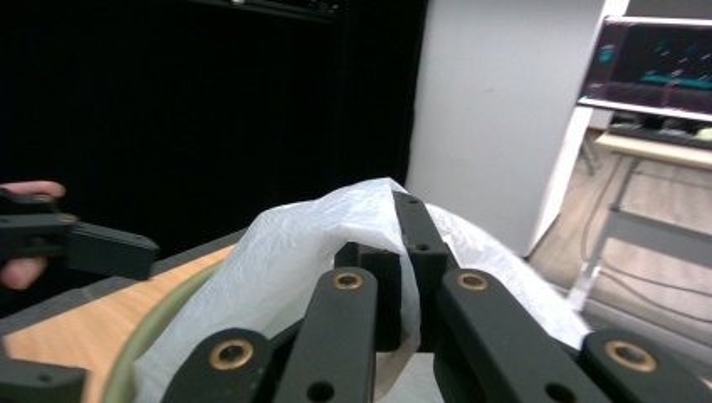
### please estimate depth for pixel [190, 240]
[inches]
55.7 in

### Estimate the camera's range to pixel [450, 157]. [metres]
1.921 m

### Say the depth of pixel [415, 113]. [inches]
77.9 in

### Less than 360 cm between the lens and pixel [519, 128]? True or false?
True

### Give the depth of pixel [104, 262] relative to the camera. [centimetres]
19.7 cm

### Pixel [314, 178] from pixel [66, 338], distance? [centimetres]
134.2 cm

